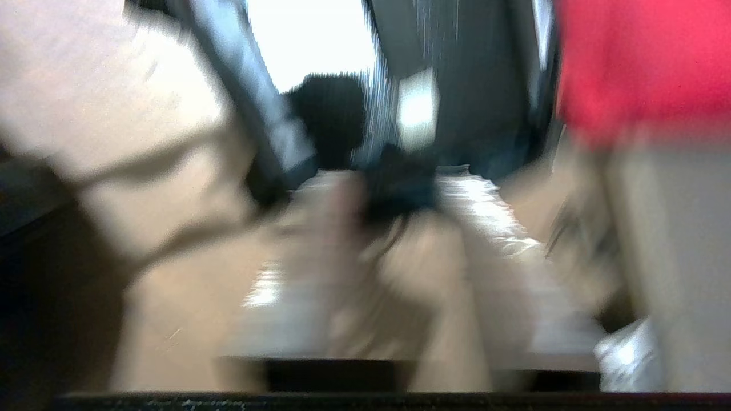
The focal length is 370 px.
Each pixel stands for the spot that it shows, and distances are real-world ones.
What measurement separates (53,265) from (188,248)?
144mm

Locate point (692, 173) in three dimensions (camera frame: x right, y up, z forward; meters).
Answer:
(0.294, 0.032, 0.332)

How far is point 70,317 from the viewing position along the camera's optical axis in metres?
0.430

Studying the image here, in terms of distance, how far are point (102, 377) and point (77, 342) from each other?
0.057 meters

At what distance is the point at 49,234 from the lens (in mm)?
396

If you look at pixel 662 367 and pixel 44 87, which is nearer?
pixel 44 87

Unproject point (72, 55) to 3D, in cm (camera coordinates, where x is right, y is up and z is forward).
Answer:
(-28.5, 14.7, 35.2)

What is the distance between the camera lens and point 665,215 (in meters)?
0.388

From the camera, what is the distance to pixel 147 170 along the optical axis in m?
0.393

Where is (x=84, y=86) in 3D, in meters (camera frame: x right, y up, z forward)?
(-0.281, 0.120, 0.361)

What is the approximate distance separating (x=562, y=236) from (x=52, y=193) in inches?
23.80

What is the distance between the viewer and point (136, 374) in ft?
1.536

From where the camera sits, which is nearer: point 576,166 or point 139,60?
point 139,60

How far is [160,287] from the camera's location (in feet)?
1.428

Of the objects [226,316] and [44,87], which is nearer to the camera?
[44,87]

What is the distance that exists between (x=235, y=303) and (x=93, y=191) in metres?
0.200

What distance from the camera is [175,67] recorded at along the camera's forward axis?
1.205 ft

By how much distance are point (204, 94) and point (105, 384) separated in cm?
38.9

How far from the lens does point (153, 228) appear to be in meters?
0.413

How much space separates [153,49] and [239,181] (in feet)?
0.497

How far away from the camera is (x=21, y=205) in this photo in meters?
0.373
